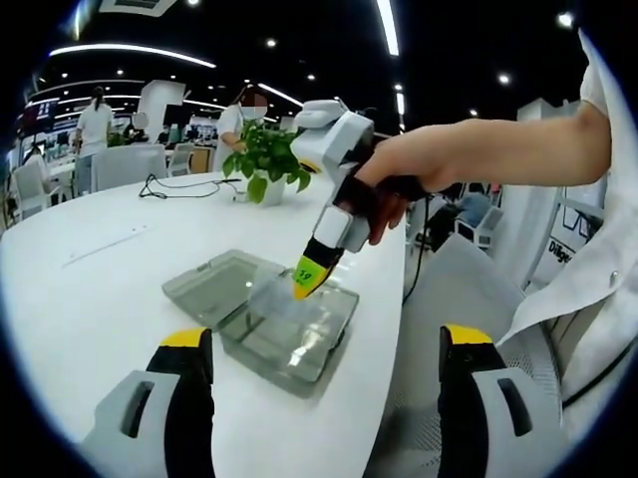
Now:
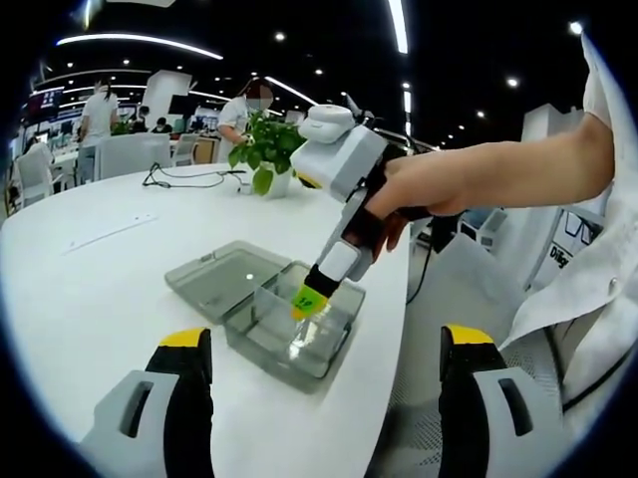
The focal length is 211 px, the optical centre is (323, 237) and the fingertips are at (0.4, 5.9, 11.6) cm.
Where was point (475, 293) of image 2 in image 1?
[472, 293]
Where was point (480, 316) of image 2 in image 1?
[479, 316]
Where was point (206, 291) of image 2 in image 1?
[203, 300]
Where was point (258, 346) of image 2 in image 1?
[253, 352]
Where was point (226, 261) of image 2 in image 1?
[222, 270]
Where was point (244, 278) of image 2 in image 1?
[242, 286]
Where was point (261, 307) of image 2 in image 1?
[256, 314]
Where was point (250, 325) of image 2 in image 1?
[246, 332]
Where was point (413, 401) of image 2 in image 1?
[412, 404]
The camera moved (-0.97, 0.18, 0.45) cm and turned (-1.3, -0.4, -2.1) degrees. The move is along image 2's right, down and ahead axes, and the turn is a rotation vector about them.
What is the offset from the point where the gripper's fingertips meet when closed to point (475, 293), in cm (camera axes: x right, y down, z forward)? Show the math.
In image 1: (472, 293)
Lens distortion: too large to triangulate
Depth by eye: about 24.7 cm
Right of the camera: about 22.6 cm
Down from the camera: about 8.3 cm
From the fingertips = (right, down, depth) - fingertips = (22.6, 8.3, 24.7) - (0.4, 5.9, 11.6) = (22.2, 2.4, 13.1) cm
Between the fingers? no
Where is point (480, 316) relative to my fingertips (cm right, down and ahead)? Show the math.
In image 1: (479, 316)
Lens distortion: too large to triangulate
Depth by eye: about 21.0 cm
Right of the camera: about 21.1 cm
Down from the camera: about 10.5 cm
From the fingertips = (right, down, depth) - fingertips = (21.1, 10.5, 21.0) - (0.4, 5.9, 11.6) = (20.7, 4.6, 9.4) cm
Between the fingers? no
